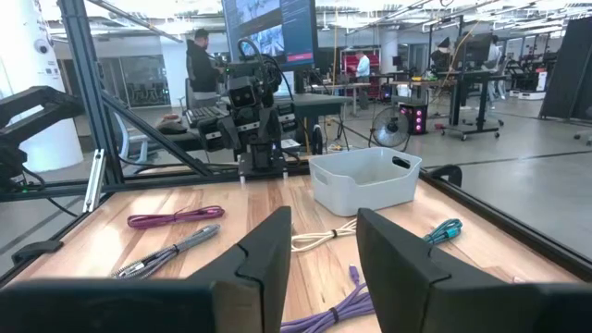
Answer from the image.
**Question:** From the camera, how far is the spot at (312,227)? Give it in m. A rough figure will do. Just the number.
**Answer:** 0.51

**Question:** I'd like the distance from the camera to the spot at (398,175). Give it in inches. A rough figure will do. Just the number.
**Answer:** 25

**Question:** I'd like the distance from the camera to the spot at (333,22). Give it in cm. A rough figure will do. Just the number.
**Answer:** 495

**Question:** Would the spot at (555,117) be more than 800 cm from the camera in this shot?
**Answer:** no

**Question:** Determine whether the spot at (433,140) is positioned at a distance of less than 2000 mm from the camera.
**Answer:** no

